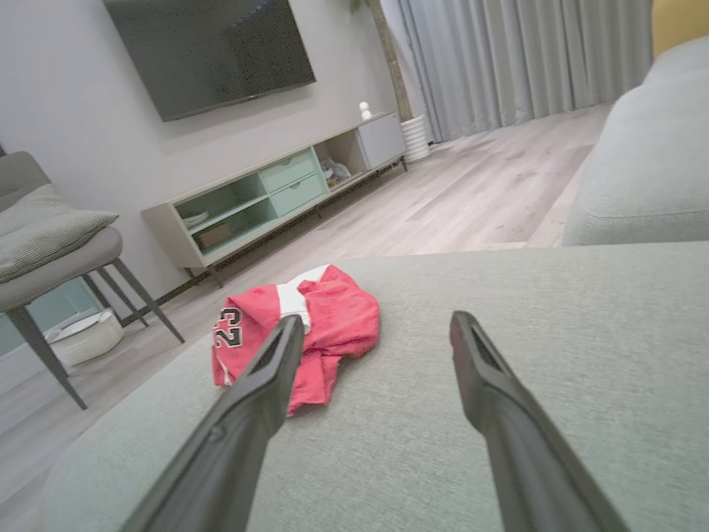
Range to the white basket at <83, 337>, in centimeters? Estimated at 162.4 cm.
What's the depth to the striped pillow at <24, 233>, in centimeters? Roughly 125.9 cm.
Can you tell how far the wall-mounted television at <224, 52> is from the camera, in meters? Roughly 2.299 m.
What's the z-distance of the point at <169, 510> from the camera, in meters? It's about 0.059 m away.
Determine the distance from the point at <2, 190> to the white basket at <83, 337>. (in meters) Just about 0.652 m.
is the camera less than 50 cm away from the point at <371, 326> Yes
